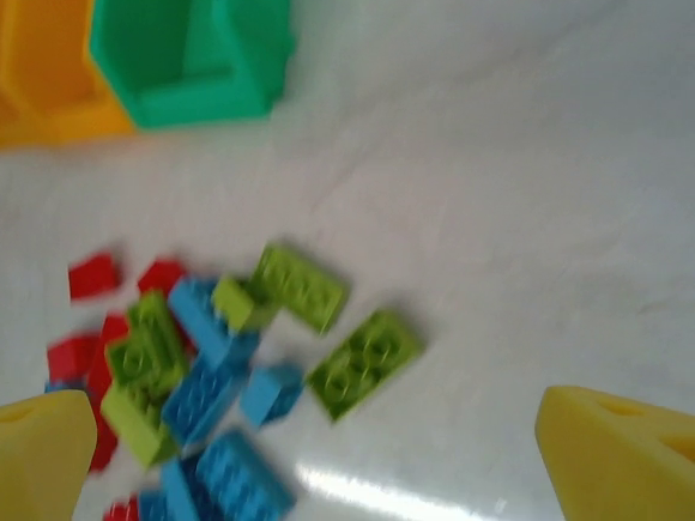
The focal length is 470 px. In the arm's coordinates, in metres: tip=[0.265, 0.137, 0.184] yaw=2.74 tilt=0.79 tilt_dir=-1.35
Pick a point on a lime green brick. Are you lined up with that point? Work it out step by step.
Lime green brick: at (381, 346)
Where the gripper would land, going straight down: (484, 346)
Offset right in the image ~ -0.050 m
Offset up in the image ~ 0.000 m
Image right, in the arm's axes = (cos(yaw), sin(yaw)) = (cos(2.74), sin(2.74)) = (-0.920, 0.391)
Image up, in the arm's axes = (-sin(yaw), cos(yaw)) = (-0.391, -0.920)
Move = offset right * image right + offset up * image up = -0.050 * (-0.920, 0.391) + 0.000 * (-0.391, -0.920) = (0.046, -0.020) m
Target = tip + move = (0.265, 0.137) + (0.046, -0.020) = (0.311, 0.117) m
Distance to move = sqrt(0.046**2 + (-0.020)**2) = 0.050 m
Lined up (within 0.02 m)? 0.050 >= 0.02, so no
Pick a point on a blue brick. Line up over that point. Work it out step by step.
Blue brick: at (222, 347)
Where the gripper would land, going straight down: (484, 346)
Offset right in the image ~ -0.152 m
Offset up in the image ~ -0.004 m
Image right, in the arm's axes = (cos(yaw), sin(yaw)) = (cos(2.74), sin(2.74)) = (-0.920, 0.391)
Image up, in the arm's axes = (-sin(yaw), cos(yaw)) = (-0.391, -0.920)
Move = offset right * image right + offset up * image up = -0.152 * (-0.920, 0.391) + (-0.004) * (-0.391, -0.920) = (0.141, -0.056) m
Target = tip + move = (0.265, 0.137) + (0.141, -0.056) = (0.406, 0.081) m
Distance to move = sqrt(0.141**2 + (-0.056)**2) = 0.152 m
Lined up before the move (within 0.02 m)? 0.152 >= 0.02, so no
